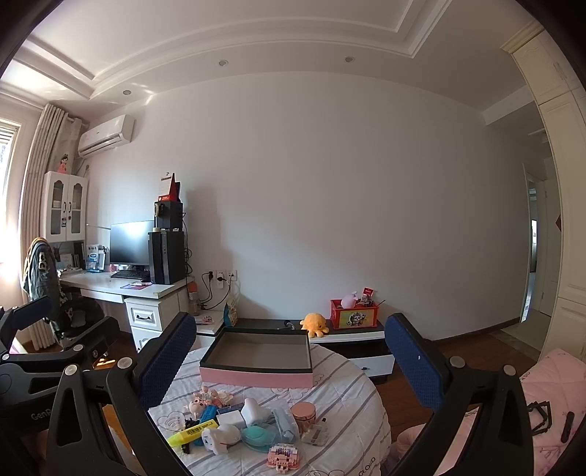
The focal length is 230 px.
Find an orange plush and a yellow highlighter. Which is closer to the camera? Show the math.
Orange plush: at (314, 323), depth ~ 143.9 cm
Yellow highlighter: at (192, 433), depth ~ 27.2 cm
Compare the depths: 27.2 < 143.9
Closer: yellow highlighter
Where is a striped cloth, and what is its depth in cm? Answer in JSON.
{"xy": [344, 397], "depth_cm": 42.8}
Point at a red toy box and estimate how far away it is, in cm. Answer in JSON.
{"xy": [342, 318], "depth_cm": 151.6}
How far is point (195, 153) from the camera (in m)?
1.685
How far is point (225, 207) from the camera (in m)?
1.702
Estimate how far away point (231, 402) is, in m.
0.410
